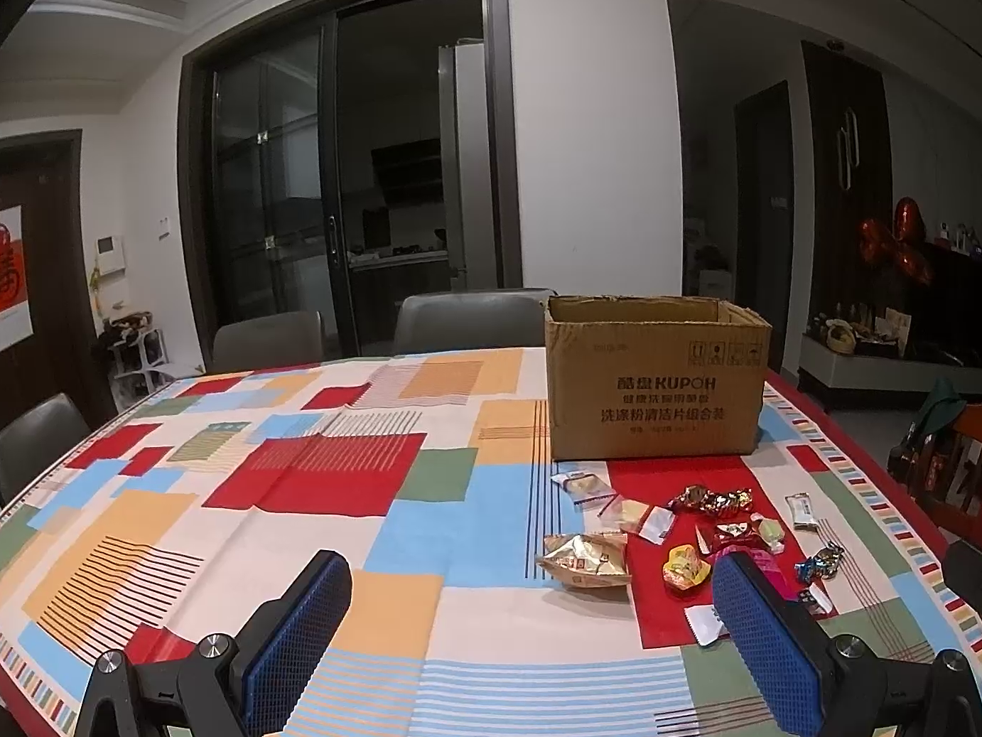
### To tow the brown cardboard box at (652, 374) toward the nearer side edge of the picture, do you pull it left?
no

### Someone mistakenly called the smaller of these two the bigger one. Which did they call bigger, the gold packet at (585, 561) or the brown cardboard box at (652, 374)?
the gold packet

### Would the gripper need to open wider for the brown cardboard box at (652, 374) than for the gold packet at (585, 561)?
yes

